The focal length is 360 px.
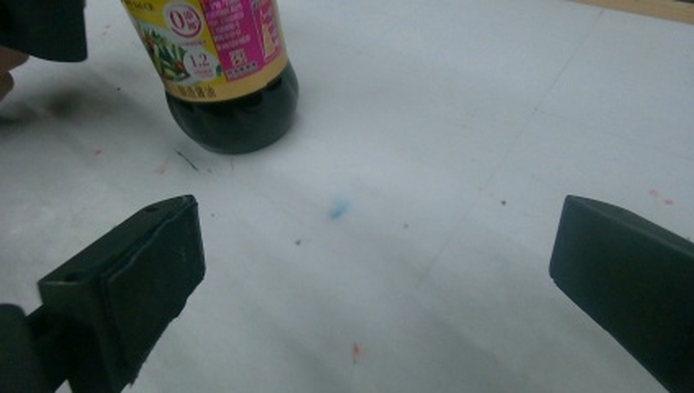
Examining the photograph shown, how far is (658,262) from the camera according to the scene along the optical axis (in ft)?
0.213

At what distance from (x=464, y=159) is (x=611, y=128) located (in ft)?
0.273

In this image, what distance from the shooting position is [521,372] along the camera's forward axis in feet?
0.370

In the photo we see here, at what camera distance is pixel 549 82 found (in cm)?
21.3

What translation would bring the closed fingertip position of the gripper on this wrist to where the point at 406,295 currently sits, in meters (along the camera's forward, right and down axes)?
(0.019, 0.013, 0.030)

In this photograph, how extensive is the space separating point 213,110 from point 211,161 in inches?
1.27

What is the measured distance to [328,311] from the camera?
0.128 m

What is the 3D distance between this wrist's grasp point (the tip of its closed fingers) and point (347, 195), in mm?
52

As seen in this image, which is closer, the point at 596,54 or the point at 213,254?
the point at 213,254

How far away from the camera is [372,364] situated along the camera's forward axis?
116mm

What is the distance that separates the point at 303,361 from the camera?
0.118 meters

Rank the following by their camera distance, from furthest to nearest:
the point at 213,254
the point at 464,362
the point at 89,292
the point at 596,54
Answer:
the point at 596,54, the point at 213,254, the point at 464,362, the point at 89,292

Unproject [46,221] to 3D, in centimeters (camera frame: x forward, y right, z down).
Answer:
(16.2, -13.7, 1.2)

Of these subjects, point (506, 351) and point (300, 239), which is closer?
point (506, 351)

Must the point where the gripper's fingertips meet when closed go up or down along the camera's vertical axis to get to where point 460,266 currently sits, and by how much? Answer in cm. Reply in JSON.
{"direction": "down", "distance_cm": 2.1}

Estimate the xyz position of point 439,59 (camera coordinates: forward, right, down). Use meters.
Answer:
(0.234, 0.061, -0.090)

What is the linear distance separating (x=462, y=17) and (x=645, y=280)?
259mm

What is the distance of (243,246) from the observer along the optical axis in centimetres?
14.8

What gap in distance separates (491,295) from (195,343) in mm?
107

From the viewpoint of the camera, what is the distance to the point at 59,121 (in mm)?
210

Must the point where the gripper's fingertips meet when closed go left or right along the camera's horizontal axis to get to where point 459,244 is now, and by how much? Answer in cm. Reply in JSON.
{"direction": "right", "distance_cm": 3.7}

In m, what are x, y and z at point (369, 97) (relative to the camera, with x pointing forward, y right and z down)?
(0.211, 0.013, -0.059)

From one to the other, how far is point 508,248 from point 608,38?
7.93 inches

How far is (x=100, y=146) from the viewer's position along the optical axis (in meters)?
0.194

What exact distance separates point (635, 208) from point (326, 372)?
0.145 metres

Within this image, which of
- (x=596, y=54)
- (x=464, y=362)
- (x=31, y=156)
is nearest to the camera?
(x=464, y=362)

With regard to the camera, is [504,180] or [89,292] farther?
[504,180]
